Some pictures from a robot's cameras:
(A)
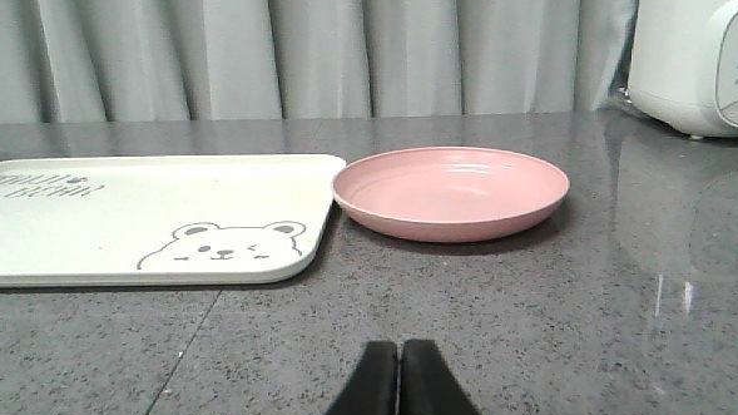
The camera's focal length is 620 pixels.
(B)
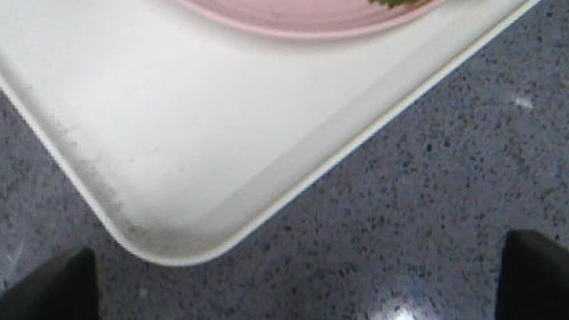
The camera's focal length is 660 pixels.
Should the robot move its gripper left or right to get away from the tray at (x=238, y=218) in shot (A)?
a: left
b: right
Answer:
b
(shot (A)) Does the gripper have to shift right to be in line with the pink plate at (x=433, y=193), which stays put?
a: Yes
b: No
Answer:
a
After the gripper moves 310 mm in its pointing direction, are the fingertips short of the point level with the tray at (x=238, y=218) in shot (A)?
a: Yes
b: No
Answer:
a
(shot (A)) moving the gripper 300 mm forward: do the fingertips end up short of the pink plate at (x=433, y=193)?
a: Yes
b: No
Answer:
a
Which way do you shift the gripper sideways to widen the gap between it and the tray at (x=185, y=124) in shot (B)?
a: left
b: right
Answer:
b
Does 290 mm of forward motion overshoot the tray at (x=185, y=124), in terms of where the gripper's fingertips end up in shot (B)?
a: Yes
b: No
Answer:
a
